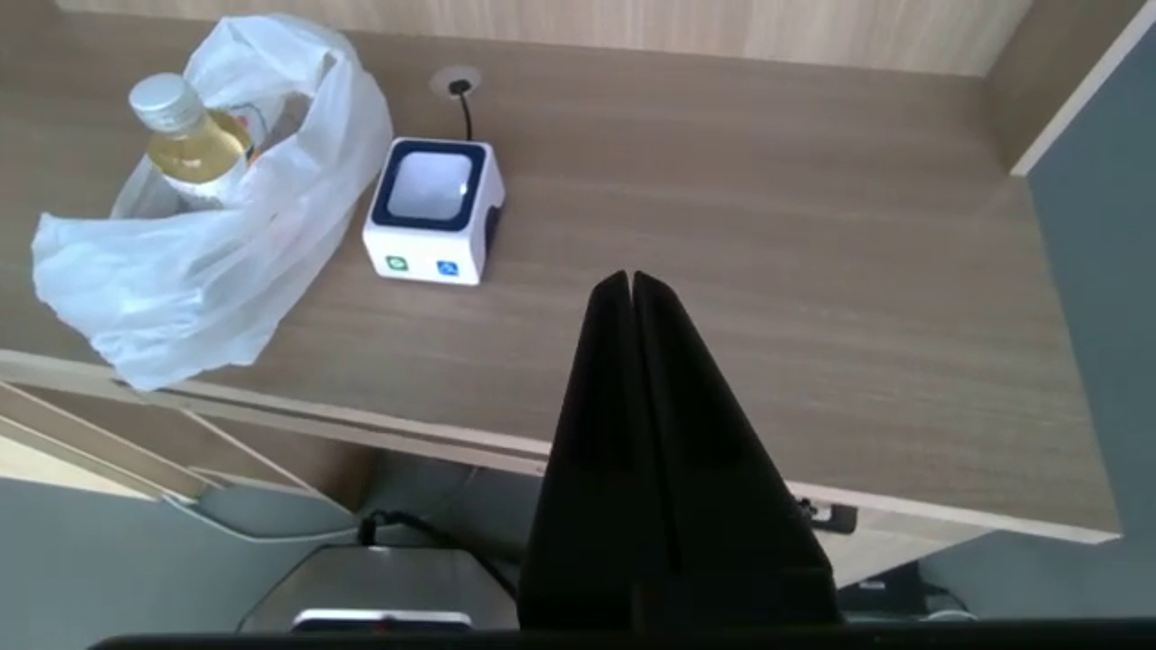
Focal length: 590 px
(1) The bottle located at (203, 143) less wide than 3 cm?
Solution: no
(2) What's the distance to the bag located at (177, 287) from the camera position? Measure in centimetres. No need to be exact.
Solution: 40
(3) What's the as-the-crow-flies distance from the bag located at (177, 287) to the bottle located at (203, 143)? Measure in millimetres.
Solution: 108
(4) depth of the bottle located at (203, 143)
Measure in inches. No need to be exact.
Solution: 17
